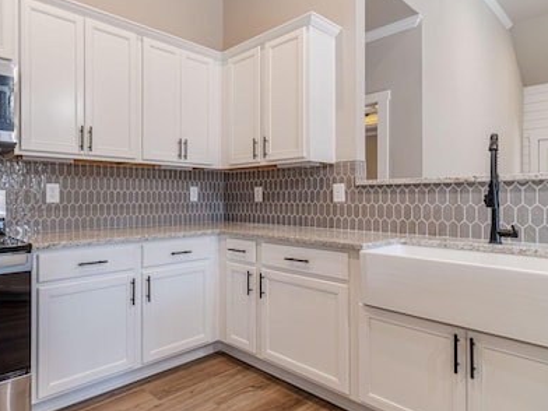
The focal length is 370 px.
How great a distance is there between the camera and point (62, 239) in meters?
1.79

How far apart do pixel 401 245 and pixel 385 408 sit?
80 cm

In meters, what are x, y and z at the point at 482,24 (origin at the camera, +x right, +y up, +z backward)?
(2.09, 1.88, -4.28)

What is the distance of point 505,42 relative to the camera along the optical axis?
436cm

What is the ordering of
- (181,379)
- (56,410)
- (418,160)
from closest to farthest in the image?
(56,410), (181,379), (418,160)

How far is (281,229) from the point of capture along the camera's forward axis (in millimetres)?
2613

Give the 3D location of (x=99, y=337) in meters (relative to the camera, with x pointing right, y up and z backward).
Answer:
(-0.96, -0.73, -1.89)

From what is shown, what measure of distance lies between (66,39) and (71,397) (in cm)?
201

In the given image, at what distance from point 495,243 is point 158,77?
2.14m

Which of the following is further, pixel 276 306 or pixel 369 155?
pixel 369 155

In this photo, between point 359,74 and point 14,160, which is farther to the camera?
point 359,74

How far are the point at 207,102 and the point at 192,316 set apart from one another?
1.56m

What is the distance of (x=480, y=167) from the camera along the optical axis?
4306 mm

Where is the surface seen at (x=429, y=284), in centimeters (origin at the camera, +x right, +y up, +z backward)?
(62, -32, -168)

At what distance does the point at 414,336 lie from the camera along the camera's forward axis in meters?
1.79

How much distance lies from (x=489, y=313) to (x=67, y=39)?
2415mm

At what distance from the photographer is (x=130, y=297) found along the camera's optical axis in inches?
80.0

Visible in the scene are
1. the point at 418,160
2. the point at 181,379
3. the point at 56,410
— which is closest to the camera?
the point at 56,410

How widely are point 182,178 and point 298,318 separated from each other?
4.87ft

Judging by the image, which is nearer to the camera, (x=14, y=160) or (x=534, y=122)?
(x=14, y=160)

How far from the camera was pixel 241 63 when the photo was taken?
2.73m

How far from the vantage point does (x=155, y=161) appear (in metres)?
2.40

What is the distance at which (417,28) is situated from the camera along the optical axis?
342 cm
